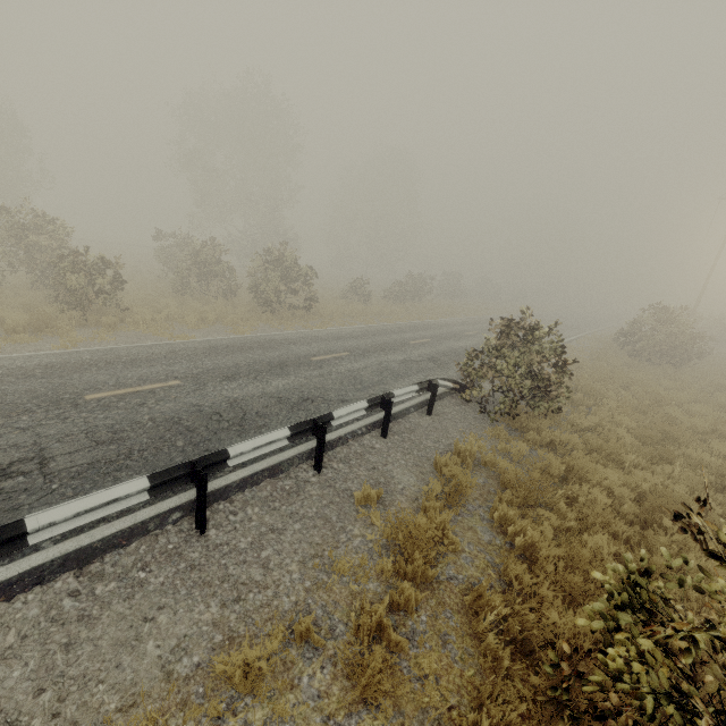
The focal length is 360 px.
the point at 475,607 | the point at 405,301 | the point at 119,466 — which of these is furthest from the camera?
the point at 405,301

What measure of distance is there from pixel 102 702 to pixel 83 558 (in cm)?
153

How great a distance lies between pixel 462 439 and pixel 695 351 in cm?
2635

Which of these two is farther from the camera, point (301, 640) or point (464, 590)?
point (464, 590)

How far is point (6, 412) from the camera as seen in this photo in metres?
5.97

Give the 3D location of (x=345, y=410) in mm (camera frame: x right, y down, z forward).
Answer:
(-323, 865, 6672)

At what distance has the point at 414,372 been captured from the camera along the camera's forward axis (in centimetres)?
1178

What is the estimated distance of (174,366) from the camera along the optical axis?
9.05 metres

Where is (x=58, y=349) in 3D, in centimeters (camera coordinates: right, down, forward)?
(-818, -35, 975)

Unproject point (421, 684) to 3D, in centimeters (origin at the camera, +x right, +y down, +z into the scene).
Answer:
(53, 292, 330)

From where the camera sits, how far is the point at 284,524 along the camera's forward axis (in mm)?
4871

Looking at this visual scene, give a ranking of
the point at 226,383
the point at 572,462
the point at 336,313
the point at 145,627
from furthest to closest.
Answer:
the point at 336,313
the point at 226,383
the point at 572,462
the point at 145,627

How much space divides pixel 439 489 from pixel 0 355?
10.3 metres

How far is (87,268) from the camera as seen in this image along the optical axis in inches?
509

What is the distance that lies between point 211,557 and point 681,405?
51.9 ft

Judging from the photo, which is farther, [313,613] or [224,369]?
[224,369]

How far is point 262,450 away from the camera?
532cm

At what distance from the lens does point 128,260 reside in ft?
104

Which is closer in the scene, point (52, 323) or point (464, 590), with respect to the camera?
point (464, 590)

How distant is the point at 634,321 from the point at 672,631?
74.3 feet
